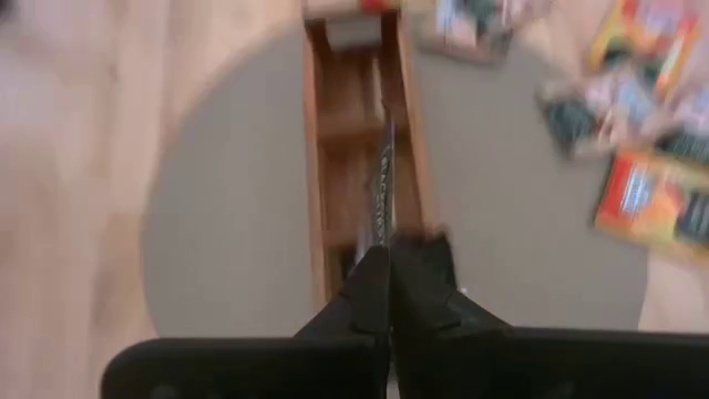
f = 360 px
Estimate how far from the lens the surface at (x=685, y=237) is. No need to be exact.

About 24 centimetres.

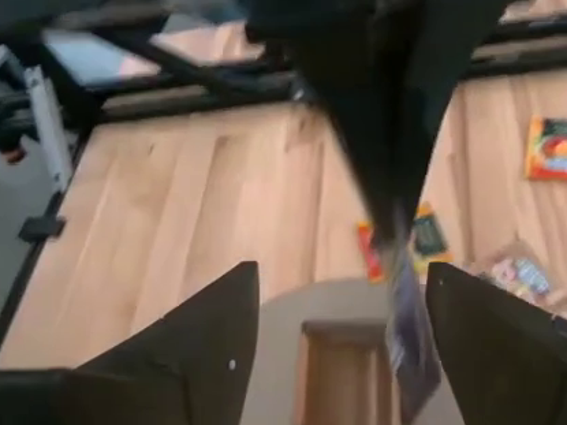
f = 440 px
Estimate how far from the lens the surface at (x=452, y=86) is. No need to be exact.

About 12 centimetres.

